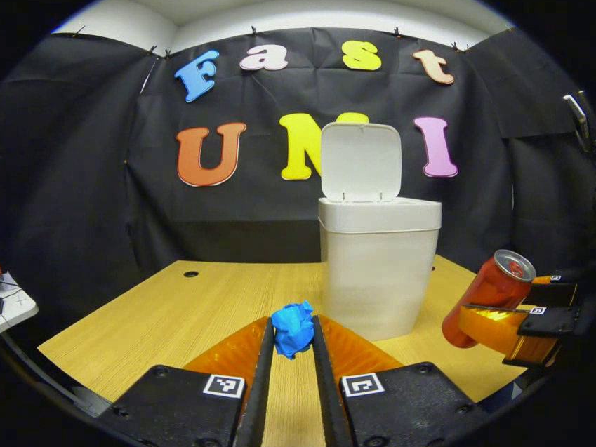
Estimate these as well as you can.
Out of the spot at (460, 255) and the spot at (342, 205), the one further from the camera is the spot at (460, 255).
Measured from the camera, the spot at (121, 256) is 28.0 inches away.
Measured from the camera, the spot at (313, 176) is 31.8 inches away.
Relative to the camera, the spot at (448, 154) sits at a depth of 28.7 inches.
